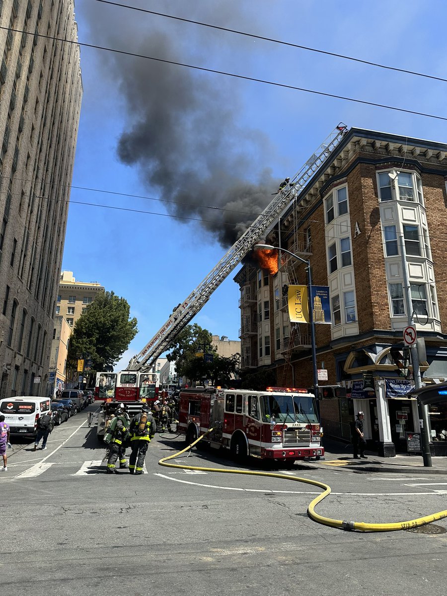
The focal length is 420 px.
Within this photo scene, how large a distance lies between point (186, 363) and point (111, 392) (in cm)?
2451

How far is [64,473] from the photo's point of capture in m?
11.2

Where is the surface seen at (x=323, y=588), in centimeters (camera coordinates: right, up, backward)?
(97, -283, -409)

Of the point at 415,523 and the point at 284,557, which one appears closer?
the point at 284,557

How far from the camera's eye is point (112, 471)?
11.5 metres

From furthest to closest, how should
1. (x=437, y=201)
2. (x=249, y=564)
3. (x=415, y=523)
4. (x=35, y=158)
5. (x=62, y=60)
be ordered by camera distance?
(x=62, y=60) > (x=35, y=158) > (x=437, y=201) > (x=415, y=523) > (x=249, y=564)

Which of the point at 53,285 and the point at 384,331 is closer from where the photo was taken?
the point at 384,331

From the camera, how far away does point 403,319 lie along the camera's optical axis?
810 inches

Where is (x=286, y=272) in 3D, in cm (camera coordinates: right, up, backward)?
(467, 186, -3125)

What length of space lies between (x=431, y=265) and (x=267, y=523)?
755 inches

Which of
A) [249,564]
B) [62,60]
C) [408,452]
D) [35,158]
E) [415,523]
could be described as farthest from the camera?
[62,60]

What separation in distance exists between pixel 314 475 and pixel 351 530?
655 centimetres

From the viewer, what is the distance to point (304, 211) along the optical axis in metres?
29.7

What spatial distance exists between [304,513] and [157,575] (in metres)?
3.55

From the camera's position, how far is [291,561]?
4.82 meters

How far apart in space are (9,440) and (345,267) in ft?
60.5

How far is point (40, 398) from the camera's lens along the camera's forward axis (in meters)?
19.3

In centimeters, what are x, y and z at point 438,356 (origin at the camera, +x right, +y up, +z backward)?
(1058, -289, -2067)

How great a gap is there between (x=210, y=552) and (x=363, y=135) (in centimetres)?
2276

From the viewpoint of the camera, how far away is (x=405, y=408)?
790 inches

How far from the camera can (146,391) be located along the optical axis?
72.5ft

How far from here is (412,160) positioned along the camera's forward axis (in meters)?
23.1

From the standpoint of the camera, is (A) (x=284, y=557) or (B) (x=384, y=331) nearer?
(A) (x=284, y=557)
